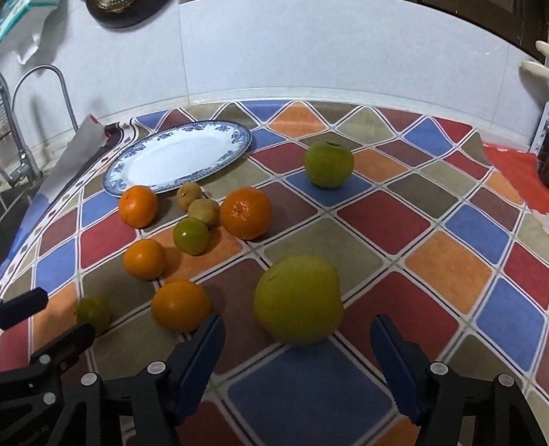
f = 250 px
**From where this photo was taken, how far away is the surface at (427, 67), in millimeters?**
313 millimeters

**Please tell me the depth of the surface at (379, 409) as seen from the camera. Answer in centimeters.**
10.1 centimeters

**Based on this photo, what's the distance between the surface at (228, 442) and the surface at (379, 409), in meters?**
0.083 meters

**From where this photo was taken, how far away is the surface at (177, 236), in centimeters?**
18.7 centimeters

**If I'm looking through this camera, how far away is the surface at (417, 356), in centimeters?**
6.9 centimeters

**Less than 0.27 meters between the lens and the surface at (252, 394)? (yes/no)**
Yes

